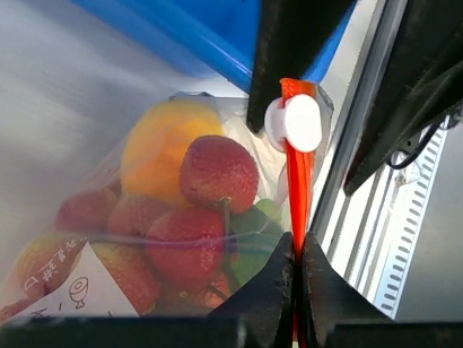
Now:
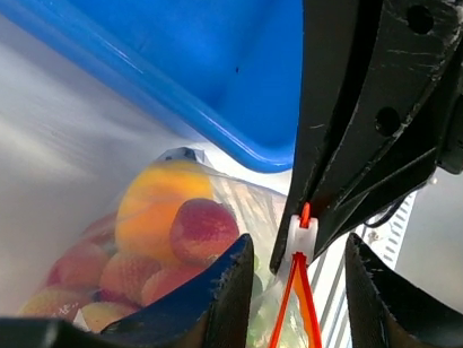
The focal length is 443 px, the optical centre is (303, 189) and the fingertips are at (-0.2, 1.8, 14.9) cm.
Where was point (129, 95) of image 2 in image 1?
[126, 30]
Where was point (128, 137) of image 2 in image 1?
[129, 78]
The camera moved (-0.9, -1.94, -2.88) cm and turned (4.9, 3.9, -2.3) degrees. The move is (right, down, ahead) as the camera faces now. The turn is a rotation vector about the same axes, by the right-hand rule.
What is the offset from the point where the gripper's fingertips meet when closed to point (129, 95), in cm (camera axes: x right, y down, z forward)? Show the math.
Match in image 1: (126, 30)
Lens distortion: small
Corrected for the turn = (126, 30) rotated by (-4.9, -3.9, 2.3) degrees = (101, 60)
Parallax in y = 60 - 95 = -35 px
Pixels from centre = 60 - 189 = -129 px
Depth = (focal length * move down - pixels from centre * move ahead) / parallax = (443 * (-1.94) - (-129) * (-2.88)) / (-35) = (-859.42 - 371.52) / (-35) = -1230.94 / (-35) = 35.2 cm
Right of the camera = (x - centre x) * depth / focal length = (129 - 303) * 35.2 / 443 = -13.8 cm
Down from the camera = (y - centre y) * depth / focal length = (95 - 189) * 35.2 / 443 = -7.5 cm
From the fingertips = (right, down, depth) - fingertips = (-13.8, -7.5, 35.2) - (-0.2, 1.8, 14.9) = (-13.6, -9.3, 20.3) cm
Between the fingers? no
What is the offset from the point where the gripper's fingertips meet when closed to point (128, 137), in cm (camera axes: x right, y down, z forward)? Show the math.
Match in image 1: (129, 78)
Lens distortion: small
Corrected for the turn = (129, 78) rotated by (-4.9, -3.9, 2.3) degrees = (101, 107)
Parallax in y = 107 - 137 = -30 px
Pixels from centre = 107 - 189 = -82 px
Depth = (focal length * move down - pixels from centre * move ahead) / parallax = (443 * (-1.94) - (-82) * (-2.88)) / (-30) = (-859.42 - 236.16) / (-30) = -1095.58 / (-30) = 36.5 cm
Right of the camera = (x - centre x) * depth / focal length = (128 - 303) * 36.5 / 443 = -14.4 cm
Down from the camera = (y - centre y) * depth / focal length = (137 - 189) * 36.5 / 443 = -4.3 cm
From the fingertips = (right, down, depth) - fingertips = (-14.4, -4.3, 36.5) - (-0.2, 1.8, 14.9) = (-14.2, -6.1, 21.6) cm
Between the fingers? no
